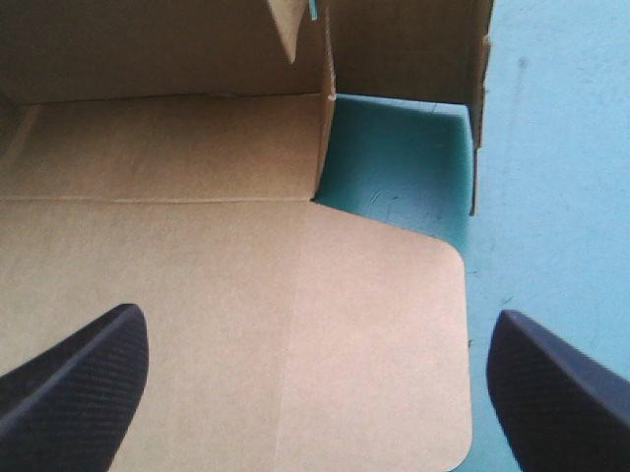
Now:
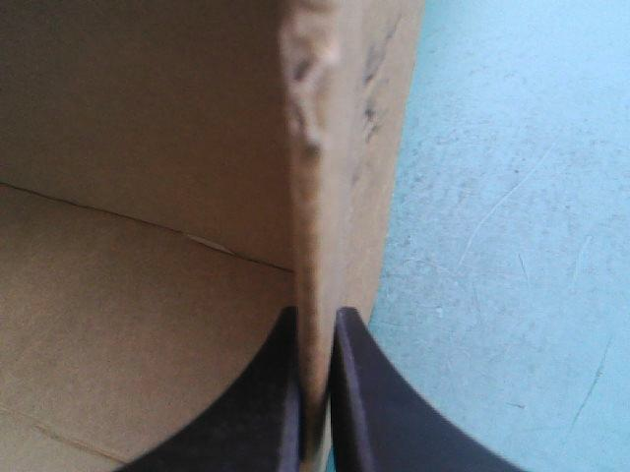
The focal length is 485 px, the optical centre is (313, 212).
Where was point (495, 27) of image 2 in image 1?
out of view
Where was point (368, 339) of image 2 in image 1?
on the gripper
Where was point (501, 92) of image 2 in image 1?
out of view
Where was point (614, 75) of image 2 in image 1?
out of view
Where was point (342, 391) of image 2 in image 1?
on the gripper
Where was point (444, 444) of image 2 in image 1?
on the gripper
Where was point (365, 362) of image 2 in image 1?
on the gripper
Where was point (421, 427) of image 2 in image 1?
on the gripper
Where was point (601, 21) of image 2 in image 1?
out of view
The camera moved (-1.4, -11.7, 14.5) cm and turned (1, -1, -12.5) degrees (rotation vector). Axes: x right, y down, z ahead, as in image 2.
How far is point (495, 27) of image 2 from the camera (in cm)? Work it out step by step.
Match in image 1: out of view, so can't triangulate
Estimated depth ≈ 32.8 cm
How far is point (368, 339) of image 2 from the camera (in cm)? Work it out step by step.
Match in image 1: it moves with the camera, so can't triangulate
Estimated depth ≈ 10.1 cm
